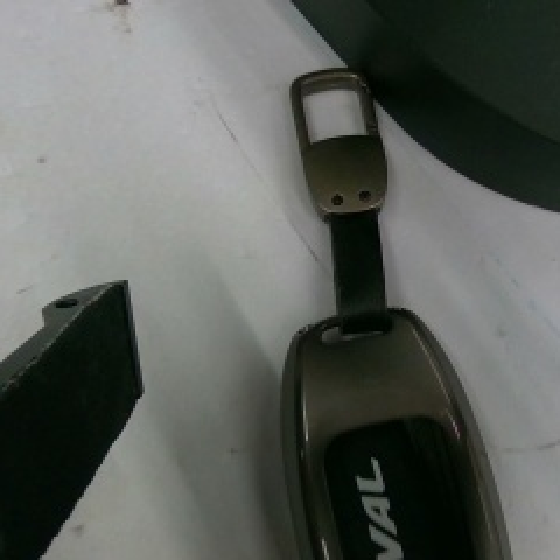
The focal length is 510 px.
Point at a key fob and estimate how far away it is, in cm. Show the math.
Pixel: (393, 491)
Opposite edges: (286, 460), (477, 430)
Apparent size = √((477 − 286)² + (460 − 430)²) = 193 px
Actual size ≈ 3.9 cm
Distance = focal length × actual size / apparent size = 510 × 3.9 / 193 = 10.3 cm
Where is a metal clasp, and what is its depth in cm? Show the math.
Pixel: (344, 159)
Opposite edges: (302, 149), (377, 134)
Apparent size = √((377 − 302)² + (149 − 134)²) = 76 px
Actual size ≈ 1.9 cm
Distance = focal length × actual size / apparent size = 510 × 1.9 / 76 = 12.8 cm
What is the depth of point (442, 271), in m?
0.127
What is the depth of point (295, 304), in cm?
12.5
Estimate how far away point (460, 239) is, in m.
0.129
